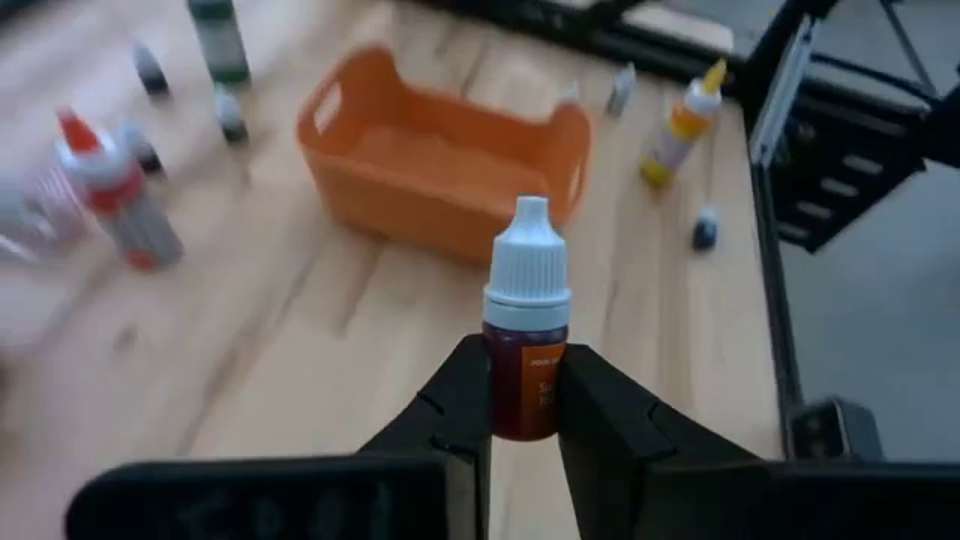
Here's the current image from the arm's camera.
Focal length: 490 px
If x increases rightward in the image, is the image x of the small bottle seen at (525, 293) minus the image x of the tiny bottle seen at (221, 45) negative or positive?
Positive
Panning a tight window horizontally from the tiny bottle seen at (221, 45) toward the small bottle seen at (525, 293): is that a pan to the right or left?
Right
